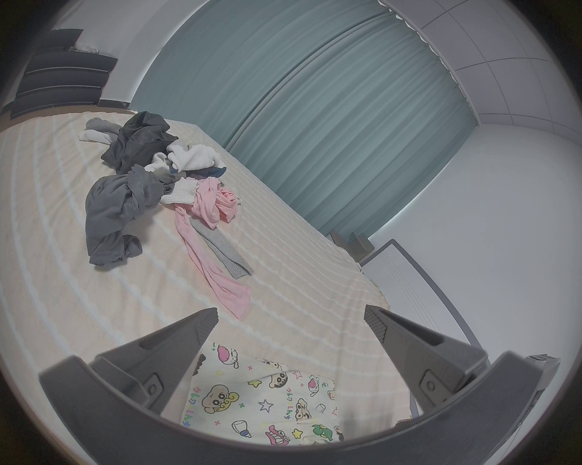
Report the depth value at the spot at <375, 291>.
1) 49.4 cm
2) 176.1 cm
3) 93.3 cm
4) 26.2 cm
3
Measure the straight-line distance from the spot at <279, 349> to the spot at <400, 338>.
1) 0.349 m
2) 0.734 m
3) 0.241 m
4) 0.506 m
1
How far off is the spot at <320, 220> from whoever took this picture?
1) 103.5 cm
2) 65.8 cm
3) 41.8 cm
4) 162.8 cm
4
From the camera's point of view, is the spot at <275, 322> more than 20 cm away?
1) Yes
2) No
1
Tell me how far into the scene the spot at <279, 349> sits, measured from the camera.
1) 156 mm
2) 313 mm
2
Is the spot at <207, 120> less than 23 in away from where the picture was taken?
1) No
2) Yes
1
